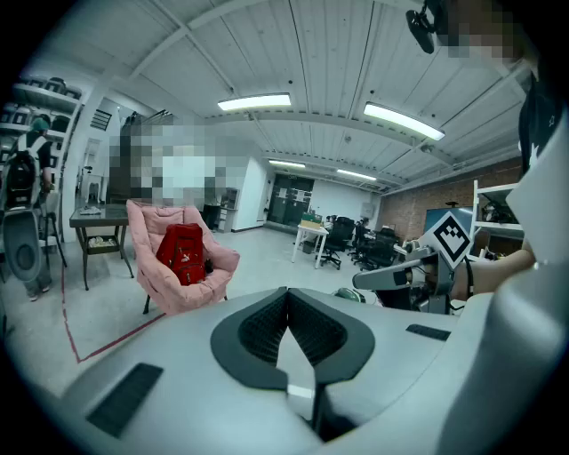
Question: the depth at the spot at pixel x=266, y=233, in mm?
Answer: Approximately 4806 millimeters

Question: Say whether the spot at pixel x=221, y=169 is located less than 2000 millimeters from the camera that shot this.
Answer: No

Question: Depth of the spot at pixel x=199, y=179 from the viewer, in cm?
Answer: Approximately 410.0 centimeters

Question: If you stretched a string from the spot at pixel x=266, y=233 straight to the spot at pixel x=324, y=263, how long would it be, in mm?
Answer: Approximately 2499 millimeters

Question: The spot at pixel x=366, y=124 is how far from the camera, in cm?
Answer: Approximately 191.0 centimeters

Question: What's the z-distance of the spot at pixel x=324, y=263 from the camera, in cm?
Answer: Approximately 298.9 centimeters

